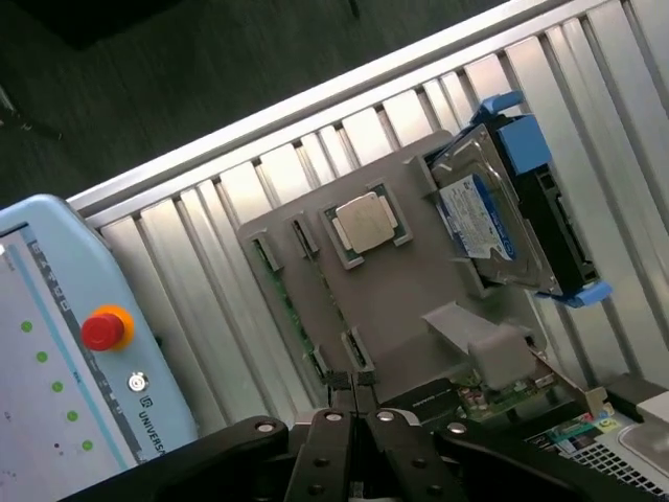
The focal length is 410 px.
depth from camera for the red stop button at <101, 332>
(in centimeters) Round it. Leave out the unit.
31

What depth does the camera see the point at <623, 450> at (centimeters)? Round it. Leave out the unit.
30

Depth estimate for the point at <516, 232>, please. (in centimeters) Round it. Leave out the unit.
23

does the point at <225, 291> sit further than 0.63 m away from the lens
no

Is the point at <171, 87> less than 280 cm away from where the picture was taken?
yes

